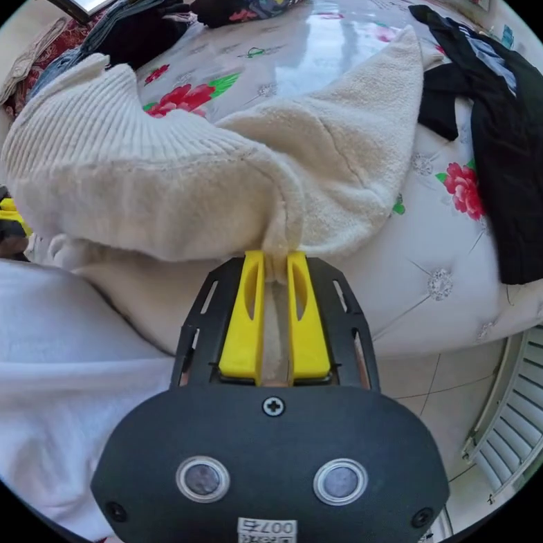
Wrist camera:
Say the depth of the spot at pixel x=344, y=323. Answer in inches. 3.0 in
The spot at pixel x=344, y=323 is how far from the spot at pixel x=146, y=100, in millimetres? 486 mm
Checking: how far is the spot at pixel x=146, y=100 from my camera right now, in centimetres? 24.3 cm
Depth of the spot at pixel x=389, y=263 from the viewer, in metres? 0.169 m
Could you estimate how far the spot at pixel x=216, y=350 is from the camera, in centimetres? 6.7 cm
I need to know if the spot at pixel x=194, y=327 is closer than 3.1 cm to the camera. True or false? false
